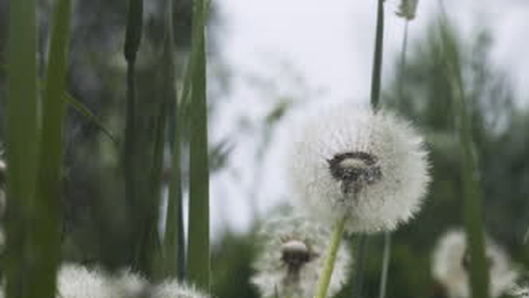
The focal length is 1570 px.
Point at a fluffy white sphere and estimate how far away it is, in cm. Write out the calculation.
Position in the image: (359, 169)
Endpoints: (288, 157), (428, 181)
Size in pixels = sqrt((428 - 288)^2 + (181 - 157)^2) = 142 px
Actual size: about 4.5 cm
Distance = focal length * actual size / size in pixels = 1570 * 4.5 / 142 = 49.8 cm
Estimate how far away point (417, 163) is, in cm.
49.7
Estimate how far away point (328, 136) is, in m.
0.510
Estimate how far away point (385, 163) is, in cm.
50.1
